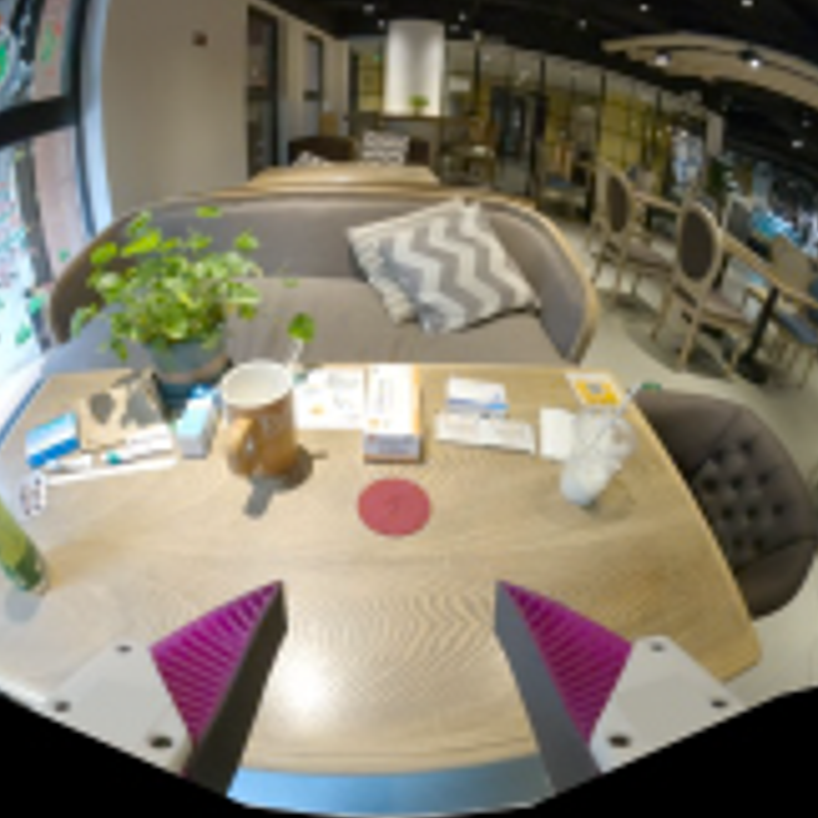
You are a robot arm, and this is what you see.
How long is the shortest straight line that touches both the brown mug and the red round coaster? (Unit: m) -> 0.093 m
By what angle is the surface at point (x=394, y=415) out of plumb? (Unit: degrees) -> 89°
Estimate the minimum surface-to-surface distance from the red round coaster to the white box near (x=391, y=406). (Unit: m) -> 0.033 m
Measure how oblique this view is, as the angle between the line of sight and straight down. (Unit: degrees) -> 51°
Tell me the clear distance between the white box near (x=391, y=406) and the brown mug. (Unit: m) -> 0.089 m
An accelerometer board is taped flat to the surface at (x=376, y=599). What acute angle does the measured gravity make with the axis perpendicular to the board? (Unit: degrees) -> 0°
